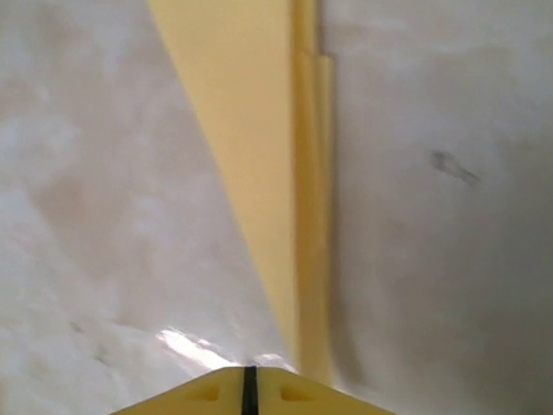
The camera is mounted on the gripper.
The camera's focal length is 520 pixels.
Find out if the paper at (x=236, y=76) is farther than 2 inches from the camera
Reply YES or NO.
YES
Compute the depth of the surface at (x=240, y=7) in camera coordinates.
Approx. 6.1 inches
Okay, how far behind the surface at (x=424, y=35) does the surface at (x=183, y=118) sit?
Approx. 1.1 inches
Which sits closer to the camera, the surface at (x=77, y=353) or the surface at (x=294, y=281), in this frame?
The surface at (x=294, y=281)
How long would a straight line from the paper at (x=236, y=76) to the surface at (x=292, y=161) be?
Approx. 1.3 inches
